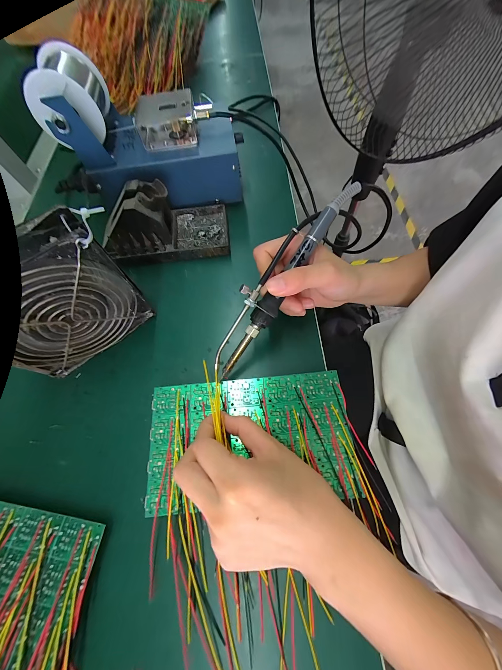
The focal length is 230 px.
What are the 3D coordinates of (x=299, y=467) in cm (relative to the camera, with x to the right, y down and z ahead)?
(3.5, 9.4, 16.6)

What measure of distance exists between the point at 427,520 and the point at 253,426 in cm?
26.7

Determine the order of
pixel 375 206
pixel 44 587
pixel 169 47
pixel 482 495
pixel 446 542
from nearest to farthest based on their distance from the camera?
pixel 44 587 < pixel 482 495 < pixel 446 542 < pixel 169 47 < pixel 375 206

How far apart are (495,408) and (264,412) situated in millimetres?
177

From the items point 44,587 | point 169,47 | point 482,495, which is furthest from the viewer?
point 169,47

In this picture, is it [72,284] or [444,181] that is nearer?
[72,284]

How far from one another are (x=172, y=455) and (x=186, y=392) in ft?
0.177

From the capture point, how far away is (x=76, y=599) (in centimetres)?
16.7

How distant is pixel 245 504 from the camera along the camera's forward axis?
13.4cm

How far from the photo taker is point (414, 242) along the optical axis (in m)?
1.293

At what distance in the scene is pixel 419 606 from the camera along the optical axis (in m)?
0.140

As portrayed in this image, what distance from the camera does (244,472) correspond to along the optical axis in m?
0.144

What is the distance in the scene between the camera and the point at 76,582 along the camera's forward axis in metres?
0.171

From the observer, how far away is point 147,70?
0.467 meters

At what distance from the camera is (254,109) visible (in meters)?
0.416

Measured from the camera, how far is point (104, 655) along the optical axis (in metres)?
0.164

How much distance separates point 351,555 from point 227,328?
20.3 cm

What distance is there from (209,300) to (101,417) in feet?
0.546

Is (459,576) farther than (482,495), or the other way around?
(459,576)

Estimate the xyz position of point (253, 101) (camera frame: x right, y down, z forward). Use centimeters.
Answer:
(0.5, -42.4, 42.3)

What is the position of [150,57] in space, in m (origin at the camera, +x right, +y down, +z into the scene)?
(-0.200, -0.549, 0.461)

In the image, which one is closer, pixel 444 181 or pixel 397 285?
pixel 397 285

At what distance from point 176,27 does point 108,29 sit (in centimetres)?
13.0
